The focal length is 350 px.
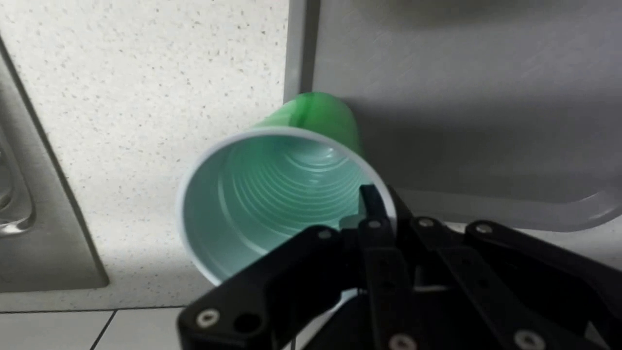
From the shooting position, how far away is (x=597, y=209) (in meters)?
0.310

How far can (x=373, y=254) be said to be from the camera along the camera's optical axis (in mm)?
100

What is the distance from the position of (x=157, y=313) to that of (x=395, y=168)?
302mm

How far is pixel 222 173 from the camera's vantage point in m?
0.183

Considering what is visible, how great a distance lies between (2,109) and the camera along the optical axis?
0.940 feet

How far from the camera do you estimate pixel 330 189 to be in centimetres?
23.2

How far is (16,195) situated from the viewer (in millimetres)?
331

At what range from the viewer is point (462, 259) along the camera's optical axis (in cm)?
9.7

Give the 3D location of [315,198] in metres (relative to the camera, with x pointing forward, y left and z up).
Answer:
(0.227, -0.001, -0.017)

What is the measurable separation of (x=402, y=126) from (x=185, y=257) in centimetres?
24.8

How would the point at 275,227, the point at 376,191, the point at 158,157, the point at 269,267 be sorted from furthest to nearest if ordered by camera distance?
the point at 158,157, the point at 275,227, the point at 376,191, the point at 269,267

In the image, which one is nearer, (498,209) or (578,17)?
(578,17)

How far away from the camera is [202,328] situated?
81 mm

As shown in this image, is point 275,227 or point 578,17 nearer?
point 275,227

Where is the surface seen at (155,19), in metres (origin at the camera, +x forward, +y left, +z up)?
(0.252, 0.113, 0.108)

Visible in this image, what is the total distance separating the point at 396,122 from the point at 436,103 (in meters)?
0.033

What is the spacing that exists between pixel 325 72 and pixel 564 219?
0.251 m

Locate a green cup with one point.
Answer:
[320,116]
